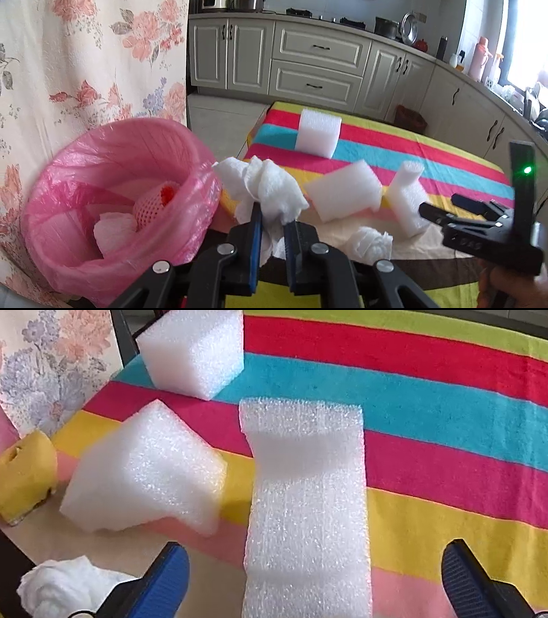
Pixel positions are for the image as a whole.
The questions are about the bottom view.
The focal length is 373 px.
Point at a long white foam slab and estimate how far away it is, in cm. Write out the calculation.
Position in the image: (306, 517)
Opposite edges: (249, 518), (366, 517)
Size in pixels = √((366 - 249)² + (518 - 517)²) = 117 px
Actual size ≈ 5.1 cm
Distance from the camera = focal length · actual size / size in pixels = 373 · 5.1 / 117 = 16.3 cm
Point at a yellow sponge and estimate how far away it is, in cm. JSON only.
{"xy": [16, 484], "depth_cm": 19.4}
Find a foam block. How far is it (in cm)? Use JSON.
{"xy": [194, 350], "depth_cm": 24.5}
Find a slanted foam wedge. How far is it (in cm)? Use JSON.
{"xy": [144, 471], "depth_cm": 16.1}
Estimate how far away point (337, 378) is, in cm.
27.6
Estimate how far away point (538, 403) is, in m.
0.239
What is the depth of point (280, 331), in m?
0.335
